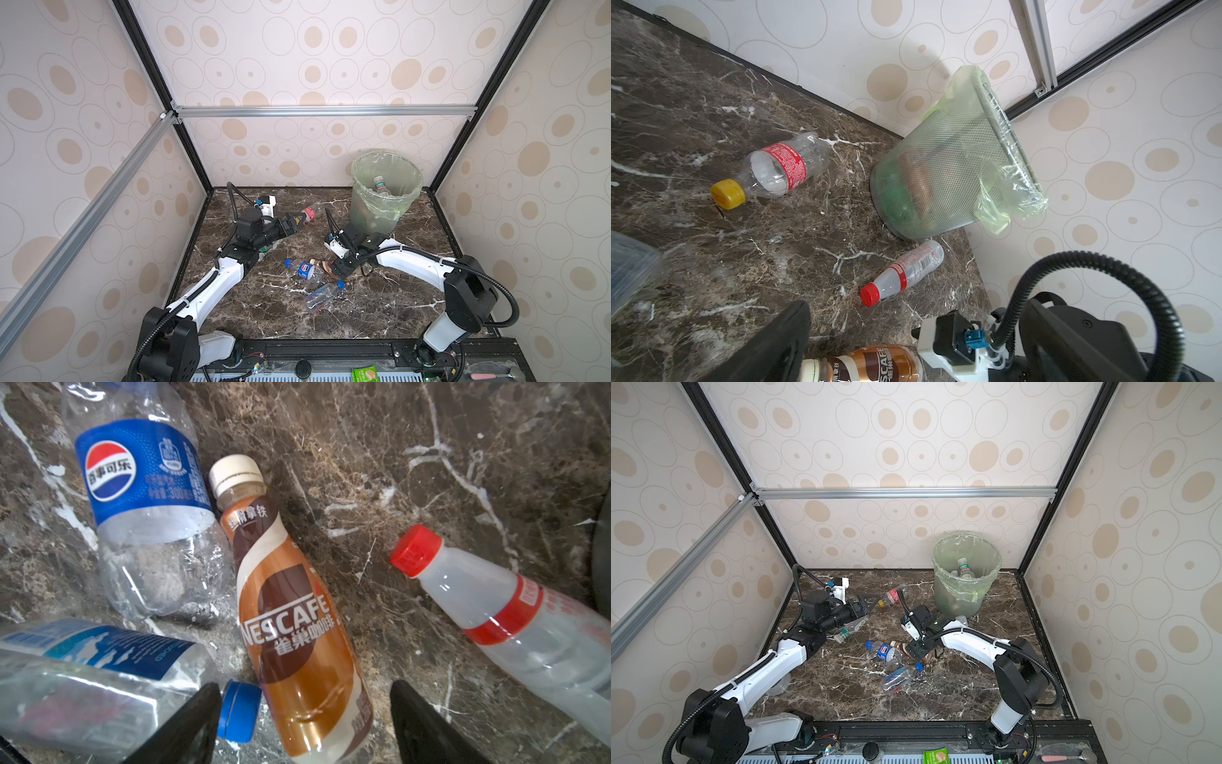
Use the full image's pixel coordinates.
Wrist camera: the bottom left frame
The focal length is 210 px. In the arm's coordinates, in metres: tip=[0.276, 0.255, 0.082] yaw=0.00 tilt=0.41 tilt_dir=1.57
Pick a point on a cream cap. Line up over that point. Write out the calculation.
Cream cap: pixel (236, 473)
Going straight down, the gripper lands at: (302, 682)
Gap right in the picture ~ -0.038 m
Gap up in the picture ~ 0.103 m
Picture right, in the arm's axes = (cos(yaw), sin(yaw)) = (cos(0.00), sin(0.00)) = (1.000, 0.000)
Picture up, in the arm's axes = (-sin(yaw), cos(yaw)) = (0.000, 1.000)
Move = gap right * picture right + gap up * picture up = -0.038 * (1.000, 0.000) + 0.103 * (0.000, 1.000) = (-0.038, 0.103) m
Target = tip + move = (0.276, 0.255) + (-0.038, 0.103) = (0.238, 0.358) m
Length of the move = sqrt((-0.038)**2 + 0.103**2) = 0.110 m
Lined up to begin with (within 0.02 m)? 0.110 >= 0.02, so no
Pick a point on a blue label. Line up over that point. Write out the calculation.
Blue label: pixel (142, 481)
Going straight down, the gripper lands at: (302, 682)
Gap right in the picture ~ -0.075 m
Gap up in the picture ~ 0.091 m
Picture right, in the arm's axes = (cos(yaw), sin(yaw)) = (cos(0.00), sin(0.00)) = (1.000, 0.000)
Picture up, in the arm's axes = (-sin(yaw), cos(yaw)) = (0.000, 1.000)
Move = gap right * picture right + gap up * picture up = -0.075 * (1.000, 0.000) + 0.091 * (0.000, 1.000) = (-0.075, 0.091) m
Target = tip + move = (0.276, 0.255) + (-0.075, 0.091) = (0.201, 0.346) m
Length of the move = sqrt((-0.075)**2 + 0.091**2) = 0.118 m
Lined up to begin with (within 0.02 m)? 0.118 >= 0.02, so no
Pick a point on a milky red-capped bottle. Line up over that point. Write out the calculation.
Milky red-capped bottle: pixel (495, 606)
Going straight down, the gripper lands at: (302, 682)
Gap right in the picture ~ 0.111 m
Gap up in the picture ~ 0.029 m
Picture right, in the arm's axes = (cos(yaw), sin(yaw)) = (cos(0.00), sin(0.00)) = (1.000, 0.000)
Picture up, in the arm's axes = (-sin(yaw), cos(yaw)) = (0.000, 1.000)
Move = gap right * picture right + gap up * picture up = 0.111 * (1.000, 0.000) + 0.029 * (0.000, 1.000) = (0.111, 0.029) m
Target = tip + move = (0.276, 0.255) + (0.111, 0.029) = (0.387, 0.284) m
Length of the move = sqrt(0.111**2 + 0.029**2) = 0.115 m
Lined up to begin with (within 0.02 m)? 0.115 >= 0.02, so no
